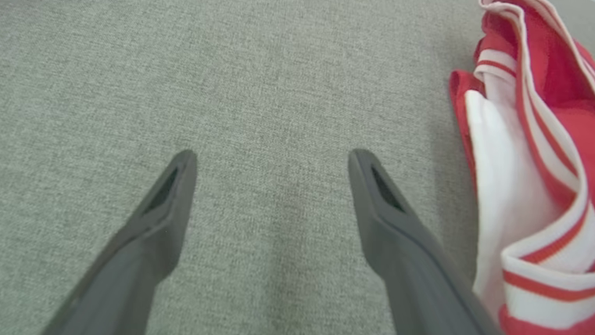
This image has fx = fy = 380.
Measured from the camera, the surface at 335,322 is 0.129 meters away.
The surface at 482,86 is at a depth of 0.180 meters.
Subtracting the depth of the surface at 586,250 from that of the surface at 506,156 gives 0.028 meters.
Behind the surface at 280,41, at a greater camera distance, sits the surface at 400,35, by 0.029 meters.
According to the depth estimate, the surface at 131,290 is 0.068 meters from the camera.
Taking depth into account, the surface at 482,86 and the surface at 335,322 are 0.124 meters apart.
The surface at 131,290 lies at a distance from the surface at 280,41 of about 0.145 meters.
